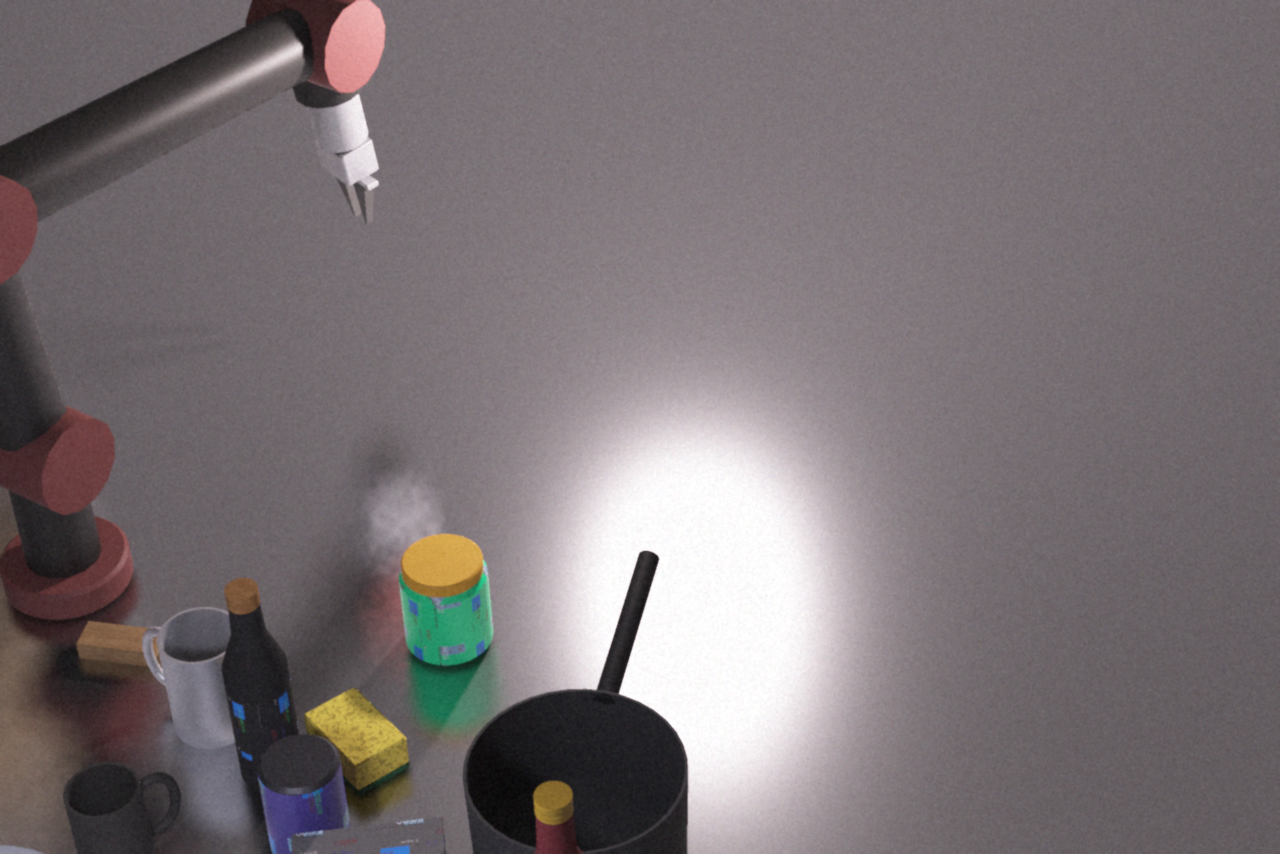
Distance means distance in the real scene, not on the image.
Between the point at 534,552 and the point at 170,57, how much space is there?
119.1 cm

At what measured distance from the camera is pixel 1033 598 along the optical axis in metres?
2.457

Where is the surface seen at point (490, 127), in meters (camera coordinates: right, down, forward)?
(-0.198, -0.397, 3.202)

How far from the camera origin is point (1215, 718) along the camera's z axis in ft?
7.605

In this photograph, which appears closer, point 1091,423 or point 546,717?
point 546,717

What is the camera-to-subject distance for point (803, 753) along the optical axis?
2.297 metres

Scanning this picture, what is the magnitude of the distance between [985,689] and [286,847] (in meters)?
0.691

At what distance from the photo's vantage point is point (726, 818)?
2.235m

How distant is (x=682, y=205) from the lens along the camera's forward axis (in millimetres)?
3043

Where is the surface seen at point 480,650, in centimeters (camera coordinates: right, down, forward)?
(-15.9, 22.3, 240.4)

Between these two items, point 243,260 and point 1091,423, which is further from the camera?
point 243,260

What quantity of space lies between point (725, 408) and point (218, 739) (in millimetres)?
716

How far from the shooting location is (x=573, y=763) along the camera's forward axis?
226.4cm

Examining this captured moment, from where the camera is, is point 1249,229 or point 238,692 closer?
point 238,692

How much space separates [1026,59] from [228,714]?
1564mm

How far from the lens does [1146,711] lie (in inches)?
91.65

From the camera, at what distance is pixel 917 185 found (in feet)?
10.051

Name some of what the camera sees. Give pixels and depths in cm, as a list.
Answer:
- sponge [360, 739]: 227.3 cm
- block [113, 643]: 241.4 cm
